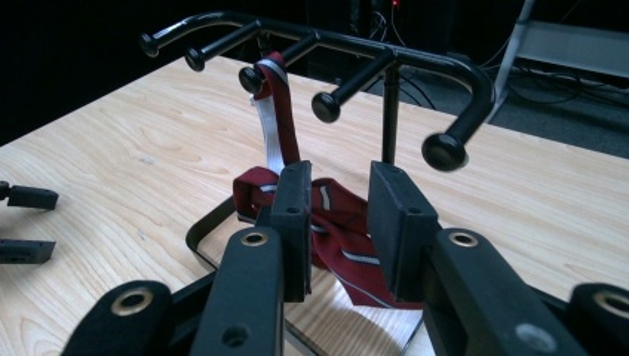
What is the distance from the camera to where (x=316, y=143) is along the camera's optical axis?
1.344ft

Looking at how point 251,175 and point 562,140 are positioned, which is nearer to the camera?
point 251,175

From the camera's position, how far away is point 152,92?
55.1 cm

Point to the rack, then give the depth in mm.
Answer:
(386, 57), 141 mm

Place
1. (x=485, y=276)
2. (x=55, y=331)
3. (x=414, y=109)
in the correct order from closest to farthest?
1. (x=485, y=276)
2. (x=55, y=331)
3. (x=414, y=109)

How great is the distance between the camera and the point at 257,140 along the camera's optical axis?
42.7 cm

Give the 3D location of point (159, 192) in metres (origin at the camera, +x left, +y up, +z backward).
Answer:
(0.178, -0.017, -0.371)

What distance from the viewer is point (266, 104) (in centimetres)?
17.5

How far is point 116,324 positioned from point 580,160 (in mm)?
440

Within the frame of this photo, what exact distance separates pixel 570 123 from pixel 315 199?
5.583 feet

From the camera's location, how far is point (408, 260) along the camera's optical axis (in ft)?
0.26

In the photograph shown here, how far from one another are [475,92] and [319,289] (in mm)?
194

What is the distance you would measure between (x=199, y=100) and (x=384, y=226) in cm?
49.4

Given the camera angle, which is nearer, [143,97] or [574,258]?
[574,258]

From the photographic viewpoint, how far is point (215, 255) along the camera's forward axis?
0.948 feet

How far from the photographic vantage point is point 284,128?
0.17 meters

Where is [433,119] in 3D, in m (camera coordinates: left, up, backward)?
(-0.158, 0.077, -0.425)

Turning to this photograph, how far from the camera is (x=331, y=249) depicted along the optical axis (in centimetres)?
20.2

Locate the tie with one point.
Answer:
(279, 95)
